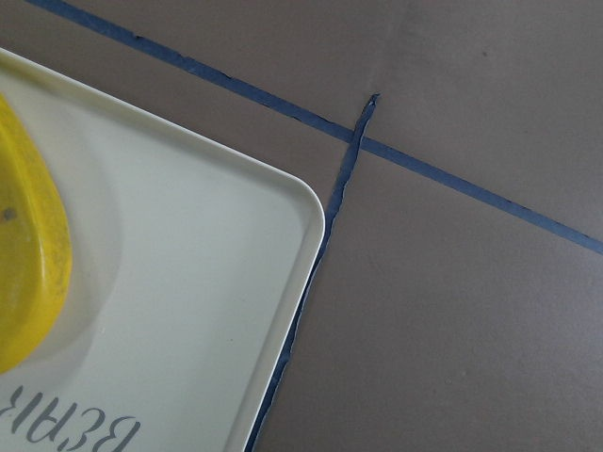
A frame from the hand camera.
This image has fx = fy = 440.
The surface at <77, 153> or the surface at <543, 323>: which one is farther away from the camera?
the surface at <543, 323>
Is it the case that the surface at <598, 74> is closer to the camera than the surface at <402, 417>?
no
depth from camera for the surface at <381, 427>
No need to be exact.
32 cm
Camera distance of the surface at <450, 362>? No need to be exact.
34 cm
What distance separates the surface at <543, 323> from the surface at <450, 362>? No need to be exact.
9 cm
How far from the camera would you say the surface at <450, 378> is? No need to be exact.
34 cm
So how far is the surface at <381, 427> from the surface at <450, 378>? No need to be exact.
7 cm
